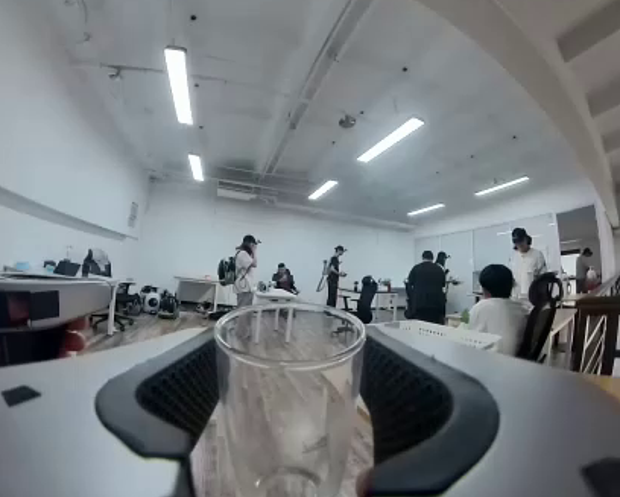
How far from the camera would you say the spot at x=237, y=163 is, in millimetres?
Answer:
4694 mm
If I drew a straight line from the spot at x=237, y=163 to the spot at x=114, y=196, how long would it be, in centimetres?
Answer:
266.9 cm
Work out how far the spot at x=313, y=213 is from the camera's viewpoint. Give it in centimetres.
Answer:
646.3 cm
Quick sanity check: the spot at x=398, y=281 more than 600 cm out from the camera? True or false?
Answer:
true
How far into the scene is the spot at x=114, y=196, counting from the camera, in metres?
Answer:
3.477 m
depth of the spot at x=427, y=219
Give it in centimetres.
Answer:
671.5 cm
